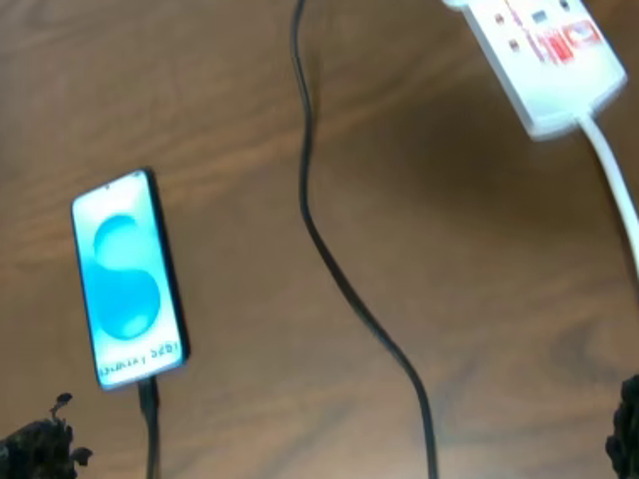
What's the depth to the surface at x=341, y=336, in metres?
0.363 metres
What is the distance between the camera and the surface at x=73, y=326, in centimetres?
42.0 centimetres
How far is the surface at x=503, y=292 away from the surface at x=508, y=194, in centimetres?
6.5 centimetres
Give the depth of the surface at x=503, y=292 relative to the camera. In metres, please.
0.342 metres
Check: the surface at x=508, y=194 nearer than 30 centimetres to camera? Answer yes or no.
No
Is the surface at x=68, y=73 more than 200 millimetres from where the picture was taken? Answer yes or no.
Yes
